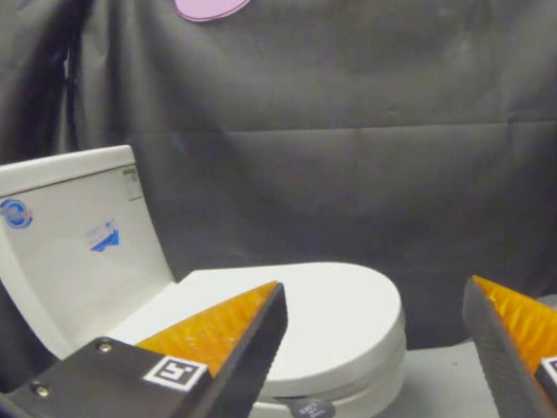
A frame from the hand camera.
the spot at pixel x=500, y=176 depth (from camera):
65.9 cm.
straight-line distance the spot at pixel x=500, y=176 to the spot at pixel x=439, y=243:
23.6 cm.
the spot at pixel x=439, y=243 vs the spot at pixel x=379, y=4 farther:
The spot at pixel x=439, y=243.
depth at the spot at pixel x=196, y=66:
81.6 cm.
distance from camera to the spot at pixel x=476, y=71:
60.6 cm.
